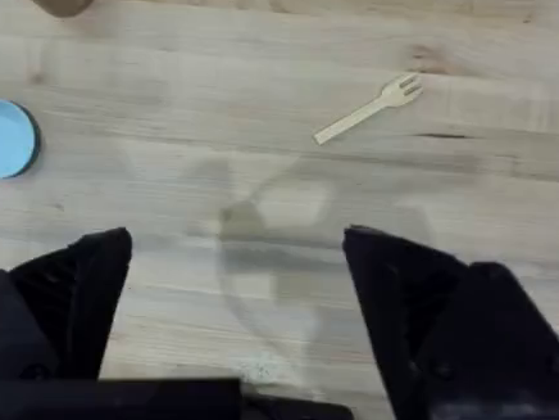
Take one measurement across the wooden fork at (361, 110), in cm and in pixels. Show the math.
Real size: about 11.0 cm
Endpoints: (316, 133), (419, 82)
Apparent size = sqrt((419 - 316)^2 + (133 - 82)^2) = 115 px
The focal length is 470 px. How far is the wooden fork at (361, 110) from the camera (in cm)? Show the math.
Depth = focal length * real size / apparent size = 470 * 11.0 / 115 = 45.0 cm
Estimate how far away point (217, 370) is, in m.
0.481
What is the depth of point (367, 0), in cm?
45.3
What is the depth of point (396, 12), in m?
0.453
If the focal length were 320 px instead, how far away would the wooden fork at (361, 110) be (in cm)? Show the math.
Depth = focal length * real size / apparent size = 320 * 11.0 / 115 = 30.6 cm
